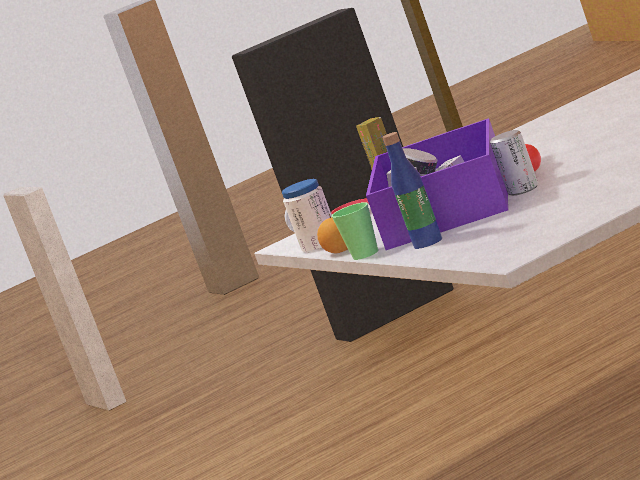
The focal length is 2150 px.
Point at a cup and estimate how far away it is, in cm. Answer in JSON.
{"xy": [357, 230], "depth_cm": 431.9}
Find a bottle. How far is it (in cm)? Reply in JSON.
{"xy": [411, 196], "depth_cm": 422.1}
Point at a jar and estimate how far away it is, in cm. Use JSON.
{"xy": [306, 212], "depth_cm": 452.7}
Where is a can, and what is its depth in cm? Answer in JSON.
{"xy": [514, 162], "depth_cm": 437.2}
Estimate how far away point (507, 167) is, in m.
4.38
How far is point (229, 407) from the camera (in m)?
6.02
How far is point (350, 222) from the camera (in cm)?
431.3
